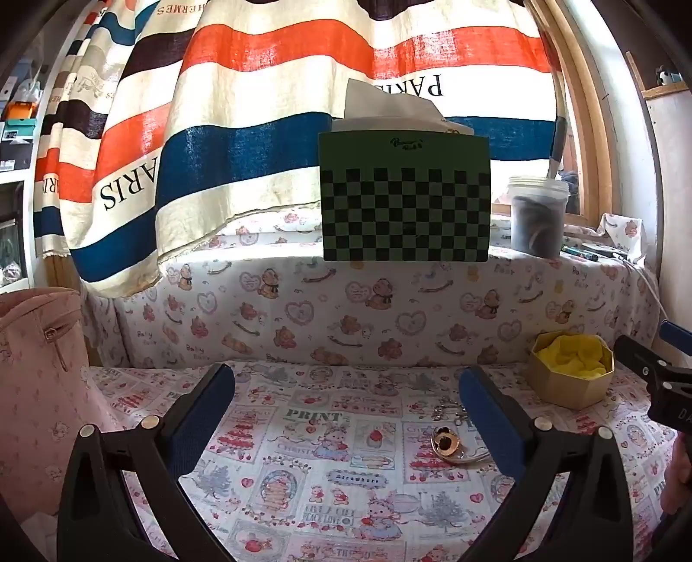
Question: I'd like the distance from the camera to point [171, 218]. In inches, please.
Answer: I'd estimate 7.5 in.

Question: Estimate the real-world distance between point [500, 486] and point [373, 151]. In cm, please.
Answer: Just about 30.6 cm.

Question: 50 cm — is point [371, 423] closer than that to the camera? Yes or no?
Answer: yes

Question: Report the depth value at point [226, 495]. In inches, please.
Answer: 5.5 in from the camera.

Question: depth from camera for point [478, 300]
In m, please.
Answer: About 0.279 m.

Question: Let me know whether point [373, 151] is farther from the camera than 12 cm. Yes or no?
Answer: yes

